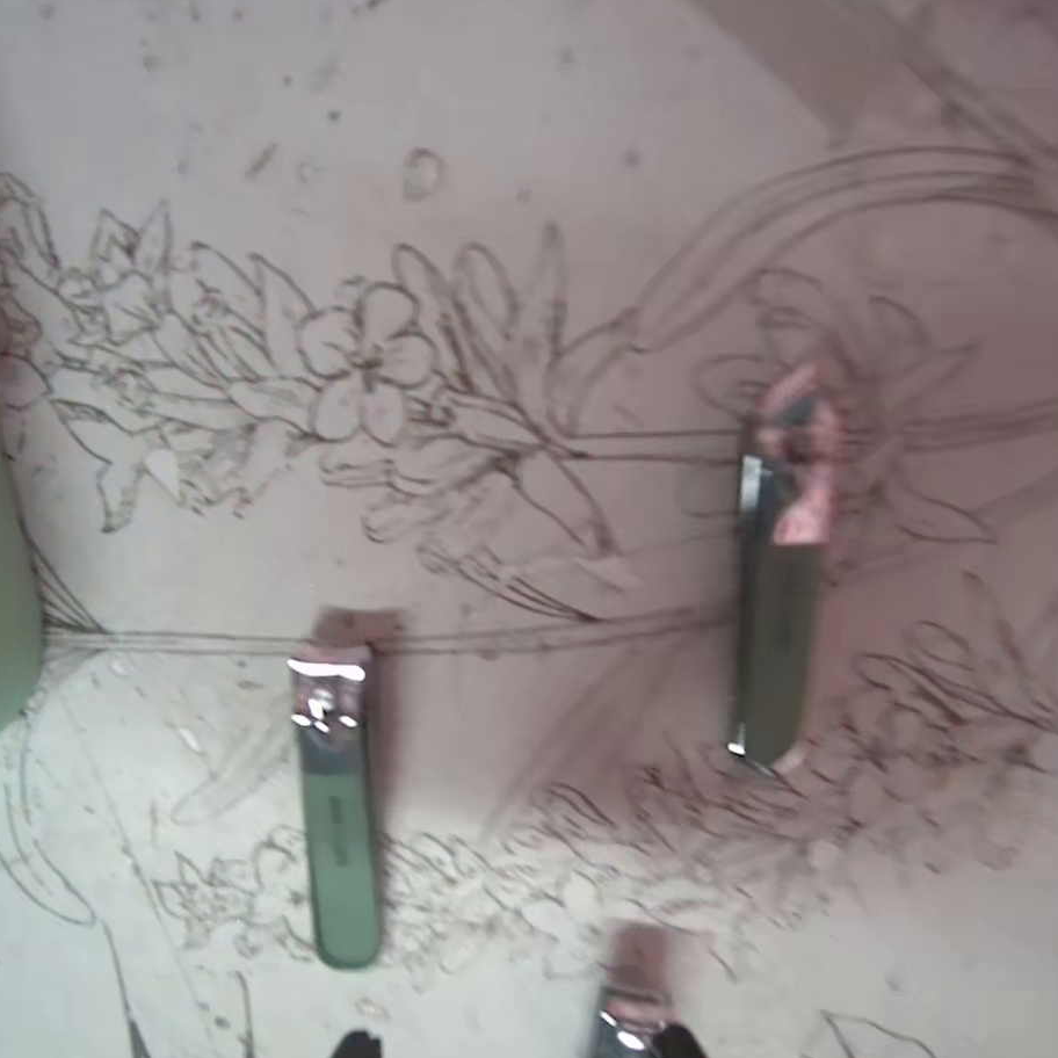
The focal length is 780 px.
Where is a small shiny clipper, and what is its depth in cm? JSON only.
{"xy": [335, 673], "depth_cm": 12.5}
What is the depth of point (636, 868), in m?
0.138
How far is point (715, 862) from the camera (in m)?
0.137
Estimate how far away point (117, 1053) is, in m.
0.147
